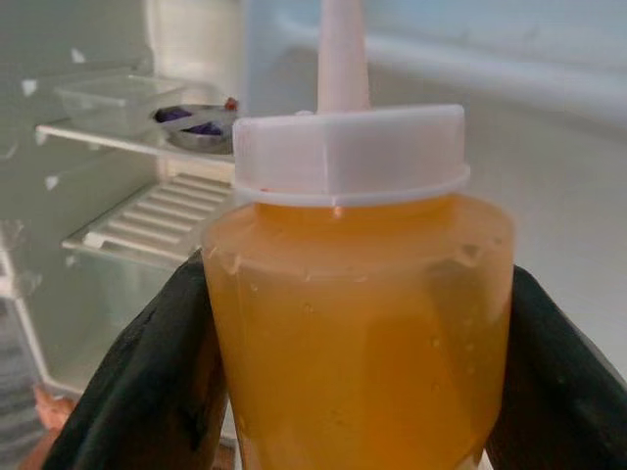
The range from the camera to the white spout cap @ (348, 151) is 0.057 m.
The range from the camera to the spot at (491, 352) is 0.063 m.
The range from the camera to the spot at (495, 334) is 0.063 m.
The range from the camera to the spot at (129, 136) is 0.492 m.
The range from the camera to the spot at (339, 163) is 0.057 m.
The range from the camera to the spot at (428, 186) is 0.062 m.
The distance between the lens and the spot at (267, 410) is 0.064 m.
The spot at (250, 446) appears at a camera distance of 0.069 m.
